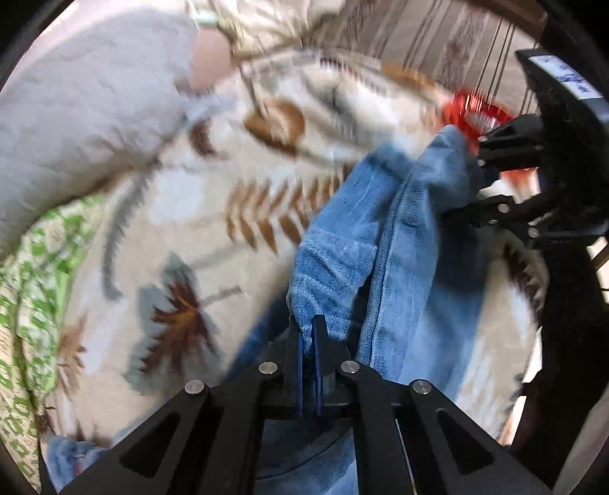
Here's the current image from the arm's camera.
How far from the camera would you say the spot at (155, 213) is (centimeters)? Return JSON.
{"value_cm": 24.7}
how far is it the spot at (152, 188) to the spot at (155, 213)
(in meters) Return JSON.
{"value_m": 0.053}
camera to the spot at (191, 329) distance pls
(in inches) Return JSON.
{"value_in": 7.4}
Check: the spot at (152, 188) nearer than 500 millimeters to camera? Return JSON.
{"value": true}
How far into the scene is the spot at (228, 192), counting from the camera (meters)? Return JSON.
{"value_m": 0.251}
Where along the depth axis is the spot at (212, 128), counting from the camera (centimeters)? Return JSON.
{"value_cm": 30.3}
